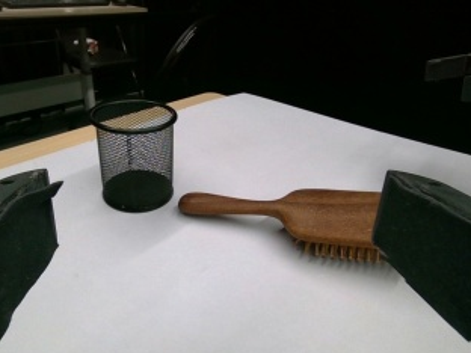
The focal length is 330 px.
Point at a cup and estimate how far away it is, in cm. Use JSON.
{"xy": [133, 183], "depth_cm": 34.2}
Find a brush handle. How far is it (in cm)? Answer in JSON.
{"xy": [198, 202], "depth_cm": 34.6}
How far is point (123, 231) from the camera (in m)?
0.33
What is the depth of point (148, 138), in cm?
31.9
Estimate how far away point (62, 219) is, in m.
0.34
